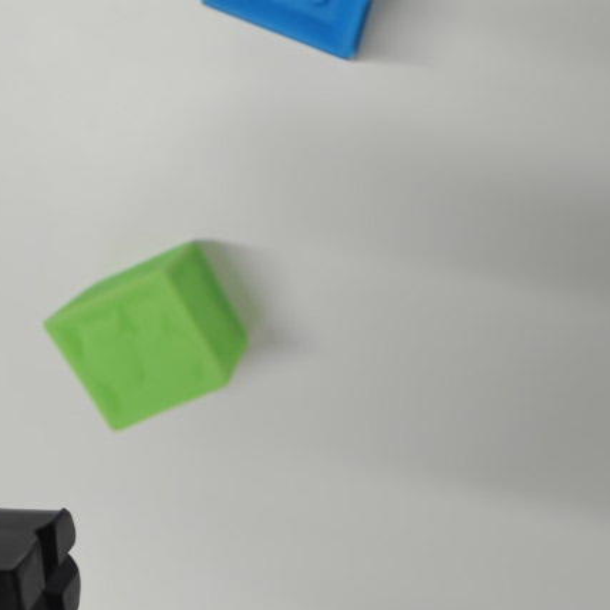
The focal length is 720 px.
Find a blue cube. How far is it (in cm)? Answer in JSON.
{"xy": [326, 24], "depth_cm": 25.0}
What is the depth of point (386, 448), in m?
0.359
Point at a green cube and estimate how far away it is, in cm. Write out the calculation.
Position in the image: (152, 337)
Opposite edges: (79, 378), (226, 299)
Apparent size = √((226 - 79)² + (378 - 299)²) = 167 px
Physical size ≈ 7.0 cm
Depth = focal length × physical size / apparent size = 720 × 7.0 / 167 = 30.2 cm
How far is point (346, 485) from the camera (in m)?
0.367
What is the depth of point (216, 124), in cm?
30.7
